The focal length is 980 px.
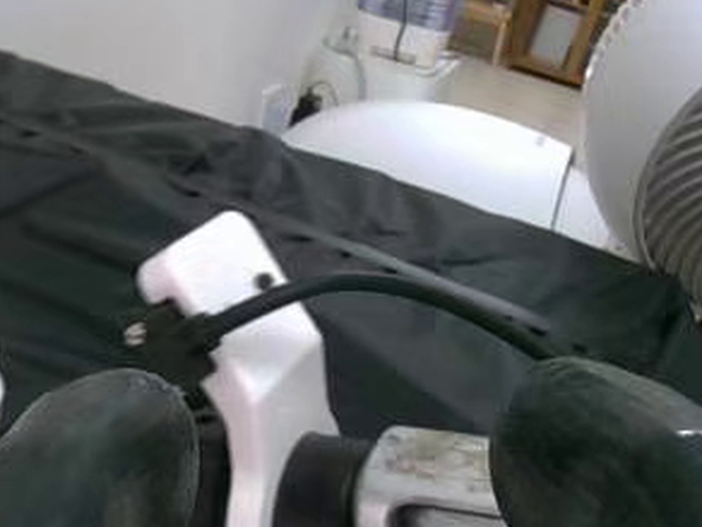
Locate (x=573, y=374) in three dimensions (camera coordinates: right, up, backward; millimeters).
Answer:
(21, -10, -93)

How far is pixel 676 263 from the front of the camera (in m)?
0.680

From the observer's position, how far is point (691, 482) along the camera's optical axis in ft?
0.236

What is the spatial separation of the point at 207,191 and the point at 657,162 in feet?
0.911

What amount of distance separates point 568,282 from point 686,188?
9.3 cm

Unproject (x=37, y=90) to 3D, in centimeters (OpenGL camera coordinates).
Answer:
(-22.8, 12.6, -70.1)

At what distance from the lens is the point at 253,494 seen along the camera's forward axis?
0.272m

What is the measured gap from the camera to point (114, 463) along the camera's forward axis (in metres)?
0.076

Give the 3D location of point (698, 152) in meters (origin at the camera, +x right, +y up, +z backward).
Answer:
(0.209, 0.066, -0.623)

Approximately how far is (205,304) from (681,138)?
16.66 inches

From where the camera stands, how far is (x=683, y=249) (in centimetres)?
67.2

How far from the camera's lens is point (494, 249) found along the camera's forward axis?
0.641 metres

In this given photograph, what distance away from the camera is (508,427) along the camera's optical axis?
97mm

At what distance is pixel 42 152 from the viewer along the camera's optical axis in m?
0.616

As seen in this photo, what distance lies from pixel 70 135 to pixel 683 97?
15.17 inches

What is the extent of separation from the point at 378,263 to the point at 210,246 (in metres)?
0.299

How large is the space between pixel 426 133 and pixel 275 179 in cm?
31.6

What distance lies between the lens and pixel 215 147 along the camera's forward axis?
676 mm
